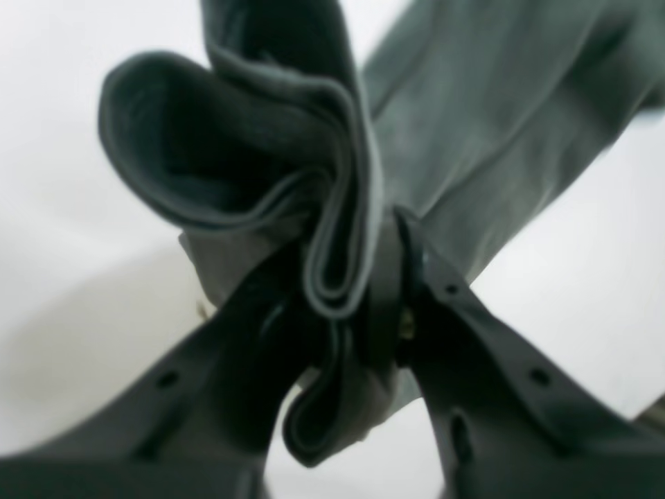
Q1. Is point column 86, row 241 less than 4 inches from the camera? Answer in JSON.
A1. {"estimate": false}

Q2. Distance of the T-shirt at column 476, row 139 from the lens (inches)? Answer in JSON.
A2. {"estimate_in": 7.3}

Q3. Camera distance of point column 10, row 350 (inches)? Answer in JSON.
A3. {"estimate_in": 8.5}

